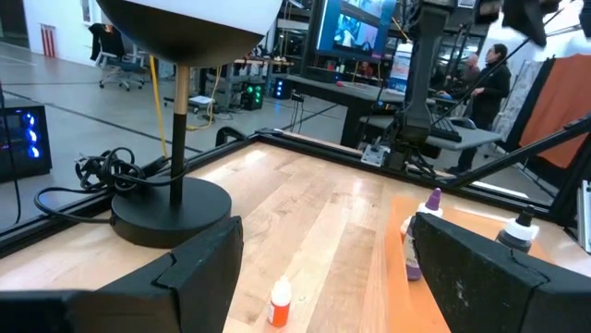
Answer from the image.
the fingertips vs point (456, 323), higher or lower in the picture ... Higher.
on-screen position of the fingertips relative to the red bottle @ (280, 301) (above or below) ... Above.
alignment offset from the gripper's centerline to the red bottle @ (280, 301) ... Left: 0.027m; down: 0.151m.
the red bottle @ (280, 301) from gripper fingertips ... 0.194m.
